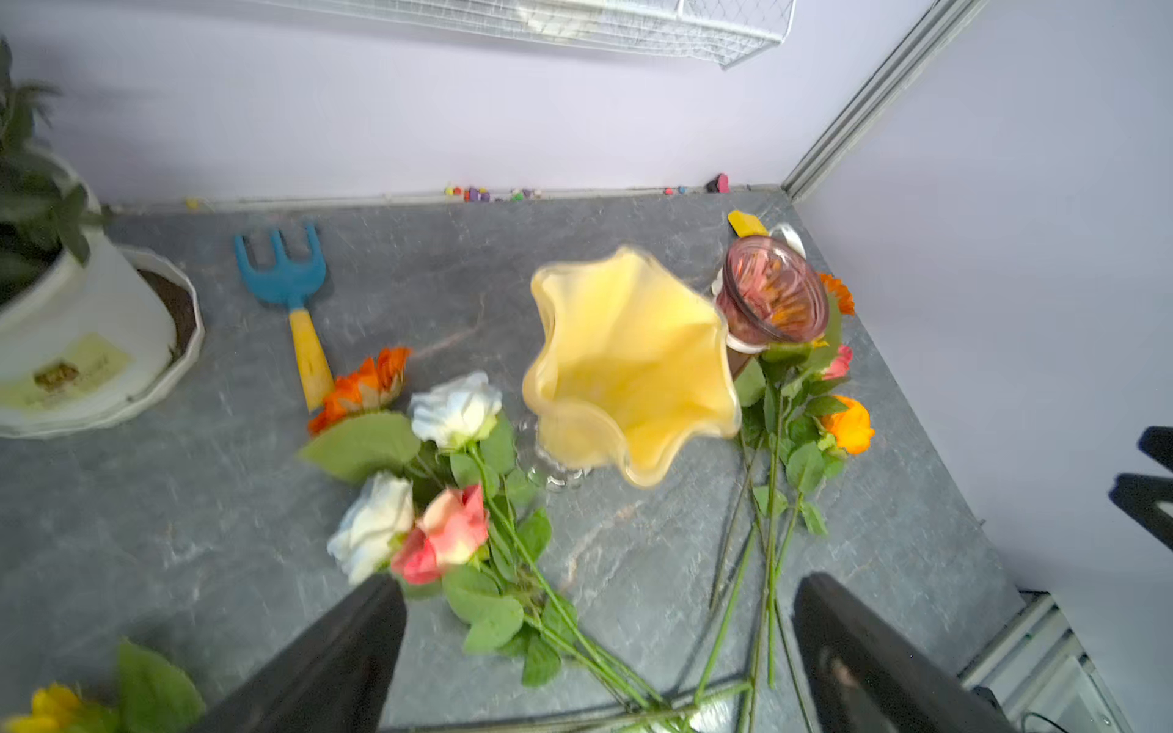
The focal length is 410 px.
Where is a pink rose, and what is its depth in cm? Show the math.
Location: (449, 532)
Edges: (422, 516), (471, 556)
Size in pixels = sqrt((471 - 422)**2 + (556 - 516)**2) = 63 px
Physical size ~ 5.1 cm
Distance from the camera = focal length * physical size / size in pixels = 410 * 5.1 / 63 = 33.2 cm
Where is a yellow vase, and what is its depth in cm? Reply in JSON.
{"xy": [629, 383], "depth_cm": 33.7}
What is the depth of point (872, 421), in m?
0.61
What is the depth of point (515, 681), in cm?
35.4
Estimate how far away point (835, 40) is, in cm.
56.5
